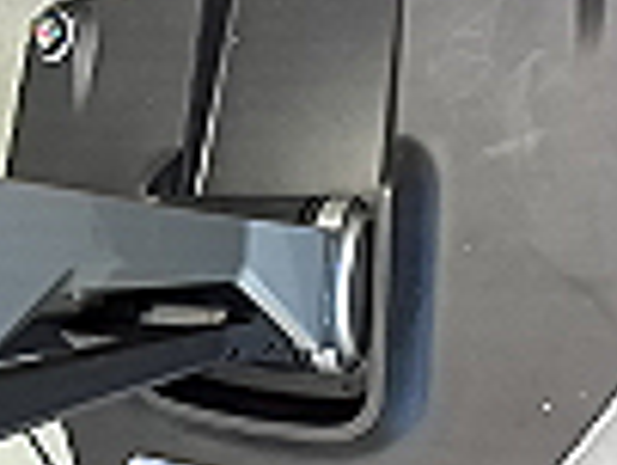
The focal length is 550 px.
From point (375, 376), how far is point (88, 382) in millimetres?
211

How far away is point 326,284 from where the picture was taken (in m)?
0.34

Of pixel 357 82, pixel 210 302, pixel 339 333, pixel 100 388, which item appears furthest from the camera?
pixel 357 82

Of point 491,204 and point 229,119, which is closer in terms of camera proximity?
point 491,204

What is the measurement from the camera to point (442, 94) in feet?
1.36

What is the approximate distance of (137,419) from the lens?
1.548 feet

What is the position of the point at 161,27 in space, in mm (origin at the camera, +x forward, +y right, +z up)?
(535, -143, 199)

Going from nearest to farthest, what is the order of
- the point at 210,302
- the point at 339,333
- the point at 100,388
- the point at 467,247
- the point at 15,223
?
1. the point at 15,223
2. the point at 100,388
3. the point at 210,302
4. the point at 339,333
5. the point at 467,247

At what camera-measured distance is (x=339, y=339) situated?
1.106 ft

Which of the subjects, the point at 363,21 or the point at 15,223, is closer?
the point at 15,223

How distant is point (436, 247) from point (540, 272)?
0.225 ft

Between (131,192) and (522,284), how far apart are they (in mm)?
346

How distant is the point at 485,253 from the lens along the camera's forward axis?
15.10 inches

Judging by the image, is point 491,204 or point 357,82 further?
point 357,82

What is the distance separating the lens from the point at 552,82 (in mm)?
394

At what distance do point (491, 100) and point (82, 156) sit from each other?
15.09 inches

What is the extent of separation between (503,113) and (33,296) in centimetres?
34.3

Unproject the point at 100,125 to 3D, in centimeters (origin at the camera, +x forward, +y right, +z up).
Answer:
(54.1, -20.6, 10.6)

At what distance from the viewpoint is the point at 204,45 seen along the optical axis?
0.53 metres

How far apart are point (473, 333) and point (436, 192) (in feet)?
0.33

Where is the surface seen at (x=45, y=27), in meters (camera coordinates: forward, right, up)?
(0.563, -0.271, 0.212)

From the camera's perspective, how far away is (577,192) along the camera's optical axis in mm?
376

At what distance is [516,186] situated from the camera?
38.8cm
